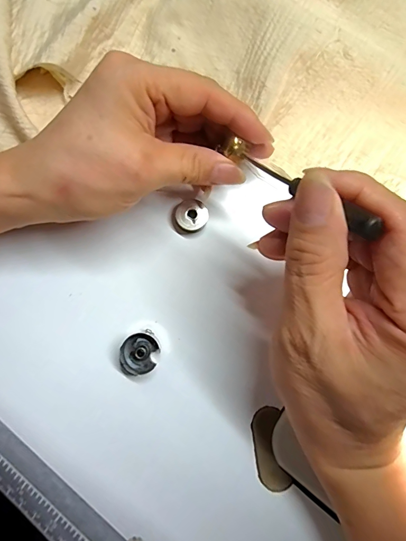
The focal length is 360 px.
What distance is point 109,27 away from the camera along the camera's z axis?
0.223m

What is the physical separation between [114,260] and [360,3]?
25.0 cm

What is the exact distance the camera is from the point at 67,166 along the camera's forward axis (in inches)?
6.34

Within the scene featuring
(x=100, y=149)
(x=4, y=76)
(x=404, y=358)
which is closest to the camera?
(x=404, y=358)

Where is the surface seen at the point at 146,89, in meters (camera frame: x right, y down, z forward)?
(-0.028, -0.088, 0.160)

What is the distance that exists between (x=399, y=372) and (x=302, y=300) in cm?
3.9

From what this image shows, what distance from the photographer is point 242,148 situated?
0.194 m

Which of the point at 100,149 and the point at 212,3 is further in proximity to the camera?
the point at 212,3

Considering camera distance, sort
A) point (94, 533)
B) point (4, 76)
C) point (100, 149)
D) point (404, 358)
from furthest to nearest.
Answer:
point (94, 533) > point (4, 76) > point (100, 149) > point (404, 358)

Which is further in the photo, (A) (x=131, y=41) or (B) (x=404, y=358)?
(A) (x=131, y=41)

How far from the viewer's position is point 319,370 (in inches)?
5.88

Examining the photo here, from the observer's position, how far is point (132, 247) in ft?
0.755

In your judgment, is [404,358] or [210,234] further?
[210,234]

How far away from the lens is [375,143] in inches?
9.57

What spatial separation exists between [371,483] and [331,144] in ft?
0.620

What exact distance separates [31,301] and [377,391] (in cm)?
19.0

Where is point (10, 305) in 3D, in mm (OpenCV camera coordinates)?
(-118, 17, 226)

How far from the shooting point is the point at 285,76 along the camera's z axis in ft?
0.704

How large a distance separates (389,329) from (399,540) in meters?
0.093

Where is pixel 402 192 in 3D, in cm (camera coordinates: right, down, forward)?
(13.1, -5.5, 23.8)

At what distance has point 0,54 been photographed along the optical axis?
0.203 meters

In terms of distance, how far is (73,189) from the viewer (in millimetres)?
166

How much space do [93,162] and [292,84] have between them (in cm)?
14.6
